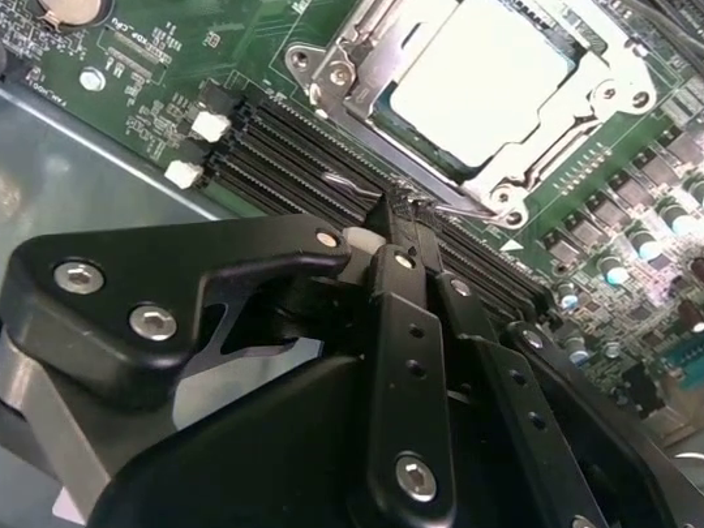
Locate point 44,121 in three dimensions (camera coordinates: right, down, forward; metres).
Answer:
(-0.102, -0.047, 0.172)

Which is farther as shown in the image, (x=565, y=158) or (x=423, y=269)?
(x=565, y=158)

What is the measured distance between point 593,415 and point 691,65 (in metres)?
0.119

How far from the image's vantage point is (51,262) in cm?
7.1

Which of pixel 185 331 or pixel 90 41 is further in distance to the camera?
pixel 90 41

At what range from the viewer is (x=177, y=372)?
0.229 feet

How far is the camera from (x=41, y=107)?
0.173 meters

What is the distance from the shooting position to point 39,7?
0.156 meters

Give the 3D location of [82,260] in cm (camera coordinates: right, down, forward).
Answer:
(-3.9, -0.1, 7.4)

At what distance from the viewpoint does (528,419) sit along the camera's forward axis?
0.271 ft

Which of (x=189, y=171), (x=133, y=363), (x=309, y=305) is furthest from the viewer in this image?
(x=189, y=171)

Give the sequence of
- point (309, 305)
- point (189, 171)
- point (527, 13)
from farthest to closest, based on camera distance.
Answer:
1. point (189, 171)
2. point (527, 13)
3. point (309, 305)

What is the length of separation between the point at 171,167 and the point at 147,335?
0.362 ft

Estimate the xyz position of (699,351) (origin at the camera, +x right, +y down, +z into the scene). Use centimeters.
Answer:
(14.7, 3.7, 21.5)

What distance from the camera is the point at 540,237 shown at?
19.3 cm

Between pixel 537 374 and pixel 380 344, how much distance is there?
0.042 meters

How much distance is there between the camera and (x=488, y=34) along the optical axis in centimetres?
14.6

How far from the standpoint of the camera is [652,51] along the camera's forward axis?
15.2 cm

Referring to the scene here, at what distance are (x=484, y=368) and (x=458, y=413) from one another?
0.010 metres

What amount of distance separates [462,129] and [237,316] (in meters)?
0.101

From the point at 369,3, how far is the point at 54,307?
4.79 inches

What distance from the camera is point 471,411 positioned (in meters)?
0.090

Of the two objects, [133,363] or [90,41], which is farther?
[90,41]
